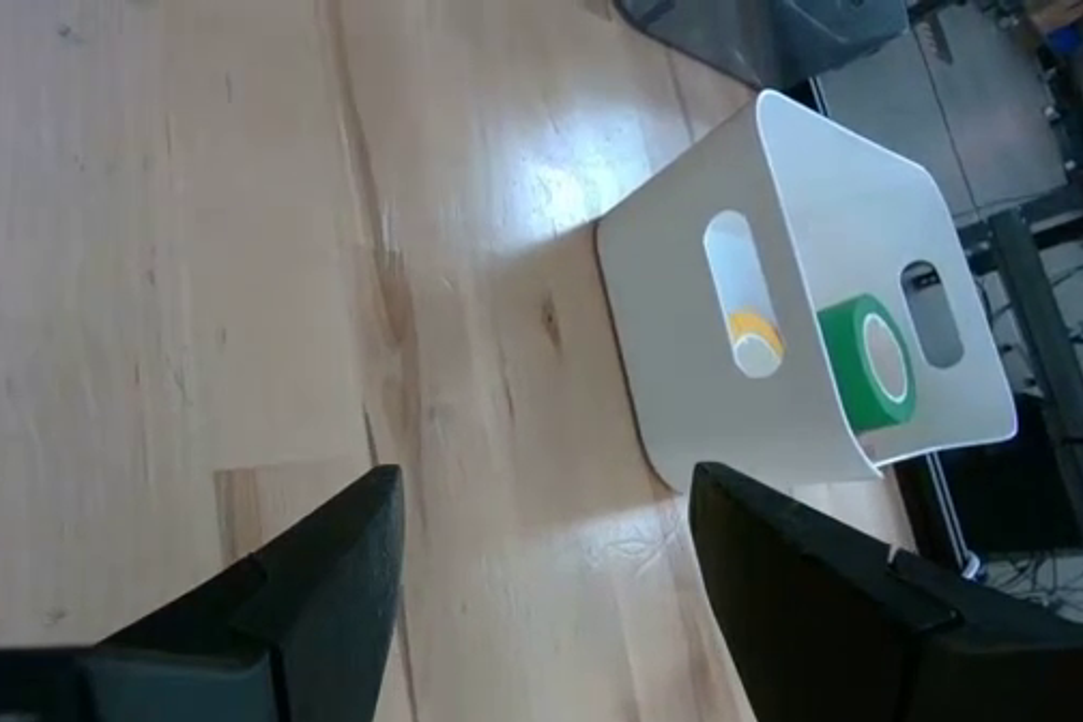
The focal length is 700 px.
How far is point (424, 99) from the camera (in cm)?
25.0
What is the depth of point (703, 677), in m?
0.264
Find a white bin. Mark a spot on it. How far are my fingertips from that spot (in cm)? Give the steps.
Where the fingertips would meet: pixel (566, 506), depth ≈ 10.9 cm
White bin: pixel (826, 213), depth ≈ 36.7 cm
Forward = object depth − fingertip depth = 36.7 − 10.9 = 25.8 cm
Right of the fingertips ≈ 16.2 cm
Down from the fingertips ≈ -11.0 cm
Total distance = √(forward² + right² + down²) = √(25.8² + 16.2² + (-11.0)²) = 32.4 cm
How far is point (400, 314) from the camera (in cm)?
21.8
